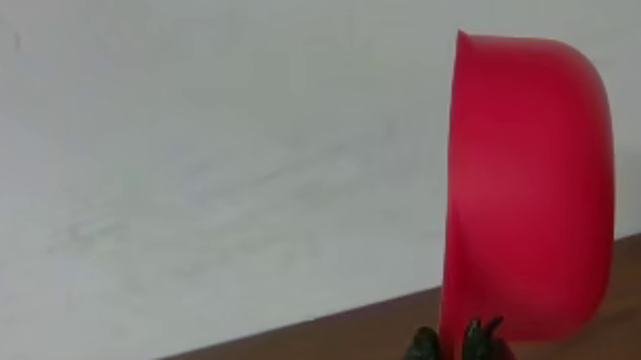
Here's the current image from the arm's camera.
The depth of point (96, 350) is 656 millimetres.
Looking at point (550, 19) and point (381, 175), the camera sits closer to point (550, 19).
Point (431, 259) lies at roughly 509 millimetres from the camera.
Along the camera's viewing axis, point (53, 9) is 448 millimetres out.
Comparing how far point (334, 65) and point (192, 161) are from the camera, the farther is point (192, 161).
